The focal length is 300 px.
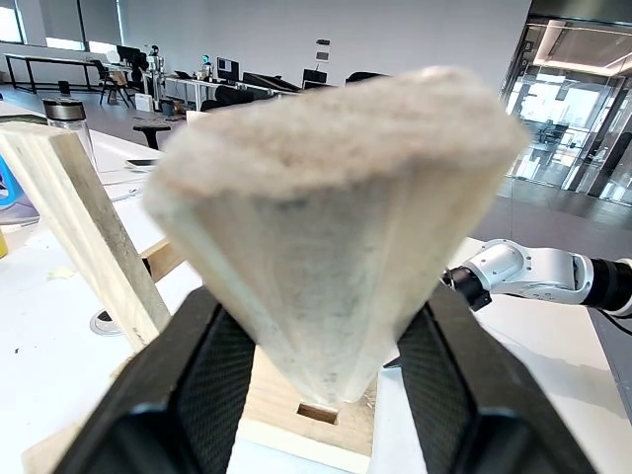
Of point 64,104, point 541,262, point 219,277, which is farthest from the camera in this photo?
point 64,104

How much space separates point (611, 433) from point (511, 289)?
0.594ft

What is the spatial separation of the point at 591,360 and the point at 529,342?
8.2cm

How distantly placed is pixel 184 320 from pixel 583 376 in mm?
510

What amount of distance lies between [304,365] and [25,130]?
14.1 cm

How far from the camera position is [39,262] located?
1.442 feet

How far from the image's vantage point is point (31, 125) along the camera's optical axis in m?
0.122

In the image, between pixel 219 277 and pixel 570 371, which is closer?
pixel 219 277

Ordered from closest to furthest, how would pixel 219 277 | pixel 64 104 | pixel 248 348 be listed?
pixel 219 277
pixel 248 348
pixel 64 104

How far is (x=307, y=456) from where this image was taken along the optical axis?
24.7 centimetres

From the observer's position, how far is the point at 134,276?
0.600 feet

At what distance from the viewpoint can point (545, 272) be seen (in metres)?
0.343

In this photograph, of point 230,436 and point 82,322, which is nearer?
point 230,436

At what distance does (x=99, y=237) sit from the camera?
0.157m

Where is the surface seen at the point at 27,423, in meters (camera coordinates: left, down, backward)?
(0.248, 0.139, -0.246)

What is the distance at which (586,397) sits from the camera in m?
0.358

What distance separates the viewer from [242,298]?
6.3 cm

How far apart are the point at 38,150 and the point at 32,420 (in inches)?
10.26

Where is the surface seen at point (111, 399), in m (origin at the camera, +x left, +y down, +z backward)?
(0.036, 0.024, -0.051)

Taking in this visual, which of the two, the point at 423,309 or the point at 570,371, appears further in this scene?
the point at 570,371

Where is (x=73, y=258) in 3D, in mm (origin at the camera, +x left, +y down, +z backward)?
(143, 0, -173)

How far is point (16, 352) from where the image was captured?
303 mm
